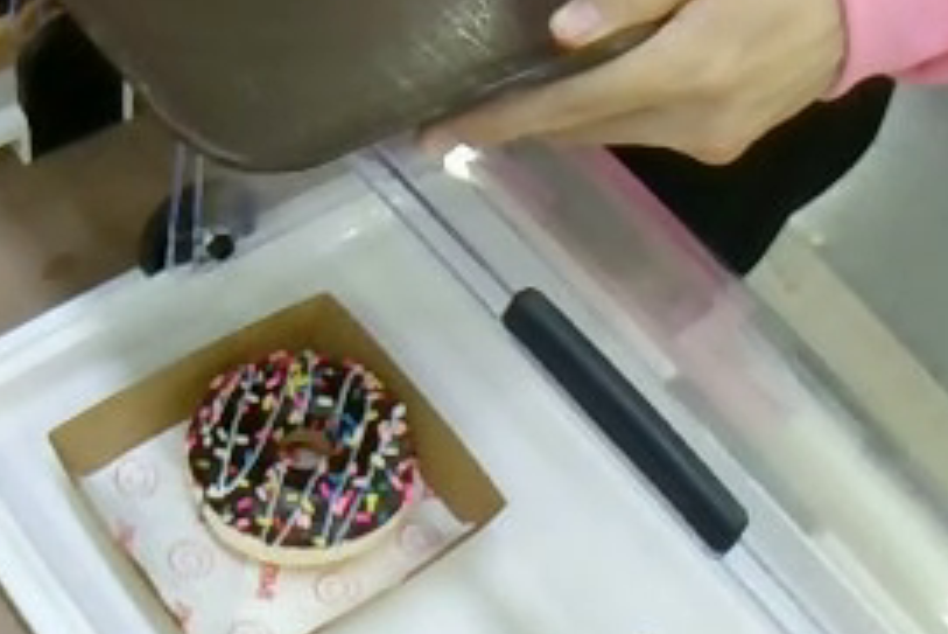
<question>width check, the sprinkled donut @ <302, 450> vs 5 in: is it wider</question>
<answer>No</answer>
